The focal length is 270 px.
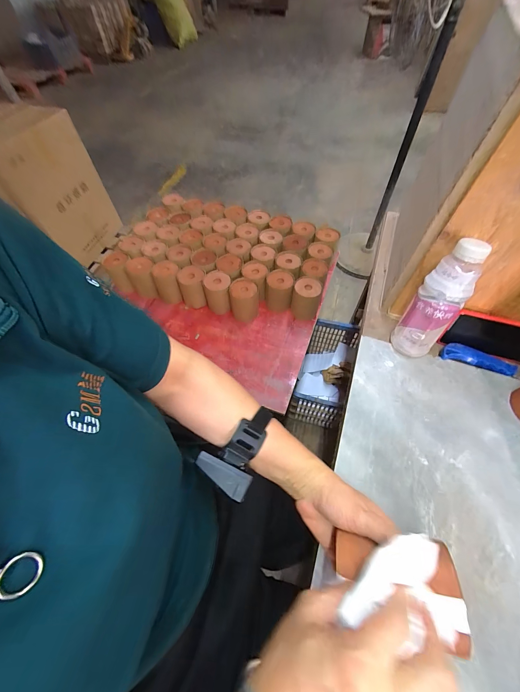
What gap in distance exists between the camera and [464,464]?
0.391 meters

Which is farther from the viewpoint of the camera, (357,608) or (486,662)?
(486,662)

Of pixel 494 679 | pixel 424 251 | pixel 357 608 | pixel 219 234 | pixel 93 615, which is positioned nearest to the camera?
pixel 93 615

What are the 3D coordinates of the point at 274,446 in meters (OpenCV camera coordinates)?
(0.017, 0.120, 0.321)

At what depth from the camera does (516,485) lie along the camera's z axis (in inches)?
14.81

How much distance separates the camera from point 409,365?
18.85 inches

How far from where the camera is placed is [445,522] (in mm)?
356

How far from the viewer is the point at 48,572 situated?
0.509 feet

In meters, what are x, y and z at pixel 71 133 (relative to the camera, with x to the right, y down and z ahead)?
(-0.817, -0.923, 1.169)

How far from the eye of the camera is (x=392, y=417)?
0.426m

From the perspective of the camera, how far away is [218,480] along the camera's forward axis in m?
0.305

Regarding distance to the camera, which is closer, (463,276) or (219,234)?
(463,276)

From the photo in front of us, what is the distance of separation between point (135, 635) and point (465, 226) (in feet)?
1.834

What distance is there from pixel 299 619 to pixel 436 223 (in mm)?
480

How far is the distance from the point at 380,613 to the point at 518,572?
275mm

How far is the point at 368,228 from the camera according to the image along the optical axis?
6.105 feet

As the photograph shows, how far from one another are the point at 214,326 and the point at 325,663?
0.763 metres

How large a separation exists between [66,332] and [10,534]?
0.121 m

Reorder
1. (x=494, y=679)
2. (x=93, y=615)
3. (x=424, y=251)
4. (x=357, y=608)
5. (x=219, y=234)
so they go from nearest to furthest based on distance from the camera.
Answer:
1. (x=93, y=615)
2. (x=357, y=608)
3. (x=494, y=679)
4. (x=424, y=251)
5. (x=219, y=234)

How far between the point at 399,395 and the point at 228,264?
61.4 cm

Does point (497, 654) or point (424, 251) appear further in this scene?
point (424, 251)

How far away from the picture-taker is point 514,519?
0.353 m

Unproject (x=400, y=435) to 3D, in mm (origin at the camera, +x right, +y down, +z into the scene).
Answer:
(214, 136, 410)
